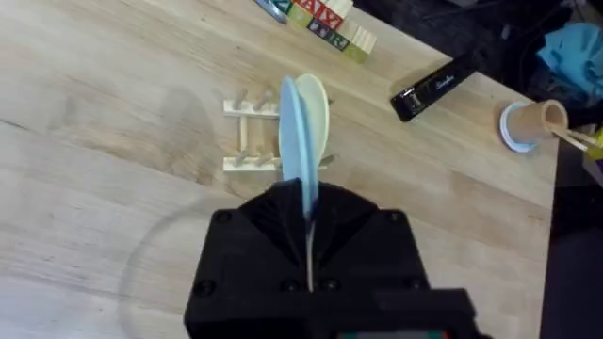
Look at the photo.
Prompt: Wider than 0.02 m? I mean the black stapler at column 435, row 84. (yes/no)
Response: Yes

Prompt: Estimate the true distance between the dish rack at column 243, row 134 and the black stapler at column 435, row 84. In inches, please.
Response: Roughly 10.1 in.

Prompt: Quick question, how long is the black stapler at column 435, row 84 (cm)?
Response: around 14.0 cm

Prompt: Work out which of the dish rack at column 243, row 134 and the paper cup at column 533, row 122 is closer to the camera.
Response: Going with the dish rack.

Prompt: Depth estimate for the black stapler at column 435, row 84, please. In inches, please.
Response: Maybe 17.7 in.

